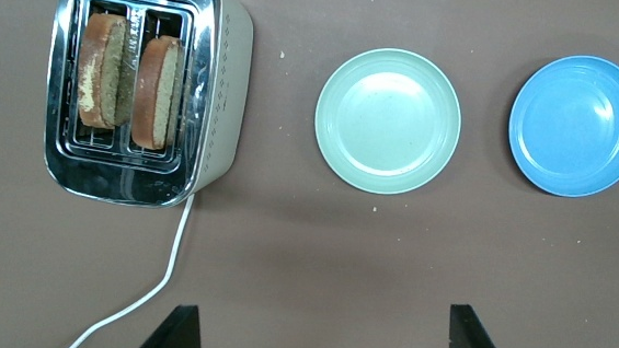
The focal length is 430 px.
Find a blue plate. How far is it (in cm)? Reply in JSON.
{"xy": [580, 113], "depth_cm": 60.4}
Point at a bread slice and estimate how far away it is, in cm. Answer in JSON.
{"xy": [100, 56], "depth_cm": 35.9}
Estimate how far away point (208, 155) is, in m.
0.45
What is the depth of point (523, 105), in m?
0.59
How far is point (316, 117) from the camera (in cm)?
58.0
